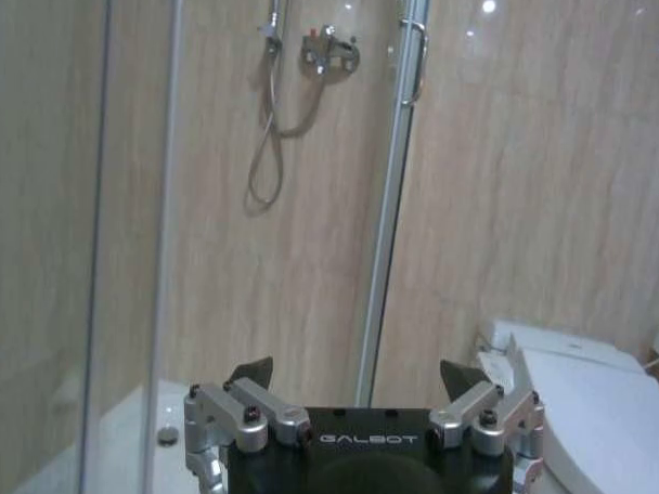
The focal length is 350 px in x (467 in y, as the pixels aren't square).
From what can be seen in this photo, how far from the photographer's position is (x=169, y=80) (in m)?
0.550

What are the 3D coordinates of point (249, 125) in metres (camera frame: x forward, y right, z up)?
(1.302, -0.286, 0.333)

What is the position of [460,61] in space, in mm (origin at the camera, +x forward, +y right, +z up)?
(1243, 466, 495)

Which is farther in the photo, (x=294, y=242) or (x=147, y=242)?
(x=294, y=242)

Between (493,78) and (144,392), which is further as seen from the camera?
(493,78)

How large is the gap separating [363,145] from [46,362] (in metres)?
0.999

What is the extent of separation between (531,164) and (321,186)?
0.759 meters

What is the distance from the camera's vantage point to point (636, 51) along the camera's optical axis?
1.195 m

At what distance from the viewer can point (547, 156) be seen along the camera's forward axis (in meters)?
1.240

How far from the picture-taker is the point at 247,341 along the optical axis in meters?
1.355

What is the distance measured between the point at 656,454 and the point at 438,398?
2.116 feet

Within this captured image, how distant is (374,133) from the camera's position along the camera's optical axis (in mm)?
1266

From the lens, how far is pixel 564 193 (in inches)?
48.93

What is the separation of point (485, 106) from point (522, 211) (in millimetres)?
316

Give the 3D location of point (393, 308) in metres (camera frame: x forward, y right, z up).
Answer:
(1.309, 0.243, -0.170)

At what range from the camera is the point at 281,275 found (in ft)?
4.354

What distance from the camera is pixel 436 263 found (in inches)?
50.94

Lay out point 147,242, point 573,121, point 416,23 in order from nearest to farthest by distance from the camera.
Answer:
point 147,242
point 416,23
point 573,121

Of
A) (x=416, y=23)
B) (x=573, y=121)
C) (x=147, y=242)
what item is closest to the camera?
(x=147, y=242)

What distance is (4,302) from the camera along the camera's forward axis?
1.875 ft

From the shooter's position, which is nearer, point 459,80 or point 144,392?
point 144,392

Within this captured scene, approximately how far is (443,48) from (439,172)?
0.328 metres

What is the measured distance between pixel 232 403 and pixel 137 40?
0.527 m
